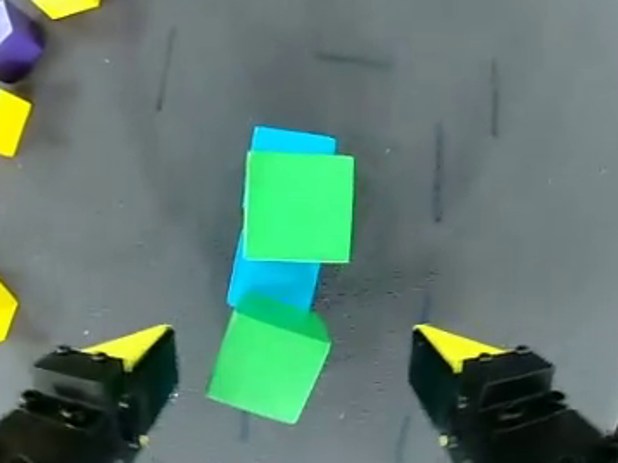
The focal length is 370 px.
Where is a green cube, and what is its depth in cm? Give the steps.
Position in the image: (297, 192)
Opposite edges: (246, 205), (351, 209)
Apparent span = √((351 - 246)² + (209 - 205)²) = 105 px
Physical span ≈ 2.9 cm
Distance = focal length × physical span / apparent span = 370 × 2.9 / 105 = 10.2 cm
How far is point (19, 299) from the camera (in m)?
0.15
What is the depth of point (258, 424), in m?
0.15
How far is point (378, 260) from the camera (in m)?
0.16
